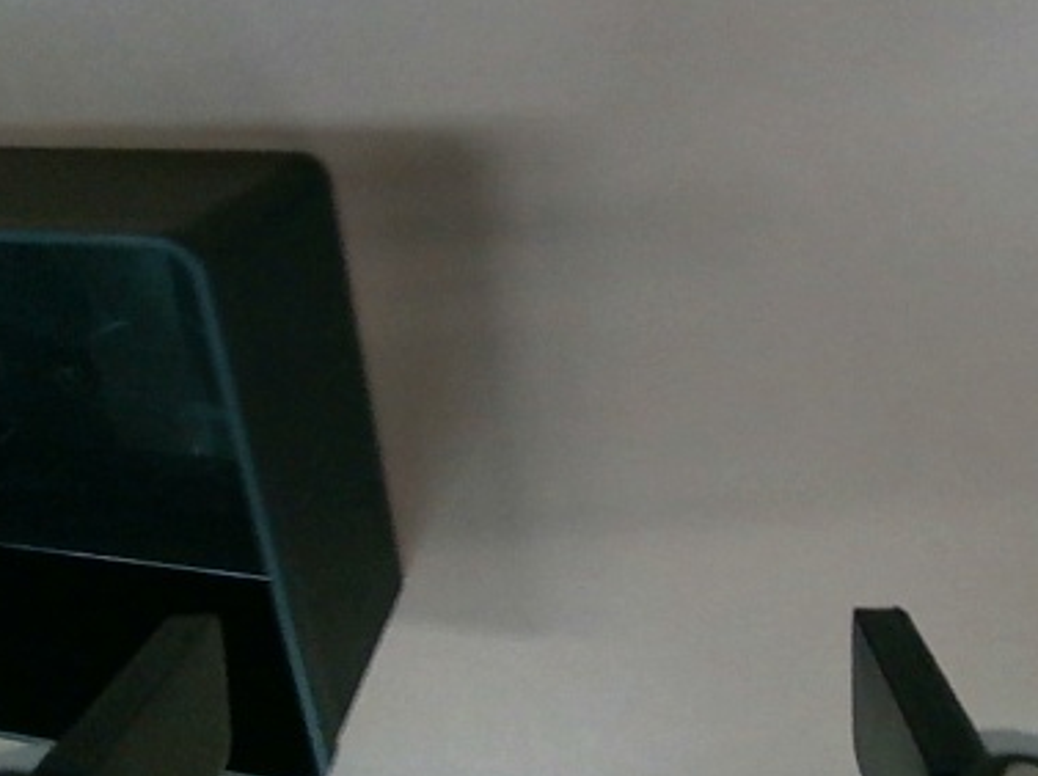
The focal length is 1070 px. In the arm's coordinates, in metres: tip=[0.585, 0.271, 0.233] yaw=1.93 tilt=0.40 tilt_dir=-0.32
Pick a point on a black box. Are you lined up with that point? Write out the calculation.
Black box: pixel (48, 403)
Spot straight below the gripper: (746, 139)
Gap right in the picture ≈ -0.291 m
Gap up in the picture ≈ -0.130 m
Picture right, in the arm's axes = (cos(yaw), sin(yaw)) = (cos(1.93), sin(1.93)) = (-0.352, 0.936)
Picture up, in the arm's axes = (-sin(yaw), cos(yaw)) = (-0.936, -0.352)
Move = gap right × picture right + gap up × picture up = -0.291 × (-0.352, 0.936) + (-0.130) × (-0.936, -0.352) = (0.224, -0.227) m
Goal = tip + move = (0.585, 0.271) + (0.224, -0.227) = (0.809, 0.044) m
Length of the move = √(0.224² + (-0.227)²) = 0.319 m
Lined up (within 0.02 m)? 0.319 ≥ 0.02, so no
